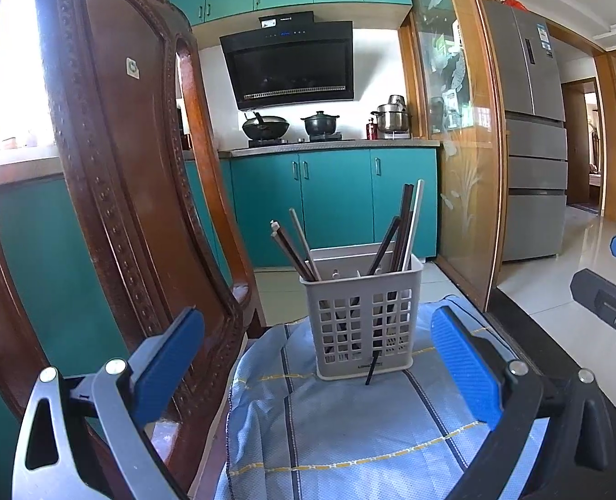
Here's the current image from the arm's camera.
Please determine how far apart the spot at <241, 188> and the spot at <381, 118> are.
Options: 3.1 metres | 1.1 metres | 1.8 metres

1.1 metres

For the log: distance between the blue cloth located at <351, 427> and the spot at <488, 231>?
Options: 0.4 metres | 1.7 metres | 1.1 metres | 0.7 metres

1.1 metres

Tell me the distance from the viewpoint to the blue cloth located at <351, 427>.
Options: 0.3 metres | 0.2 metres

0.3 metres

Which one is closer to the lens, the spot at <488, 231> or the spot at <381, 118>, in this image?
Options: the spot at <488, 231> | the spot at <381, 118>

the spot at <488, 231>

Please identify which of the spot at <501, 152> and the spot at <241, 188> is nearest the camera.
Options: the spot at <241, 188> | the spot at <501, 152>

the spot at <501, 152>

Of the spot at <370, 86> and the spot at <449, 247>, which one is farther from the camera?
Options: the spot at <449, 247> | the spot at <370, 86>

the spot at <370, 86>

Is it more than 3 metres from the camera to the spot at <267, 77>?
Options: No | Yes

No

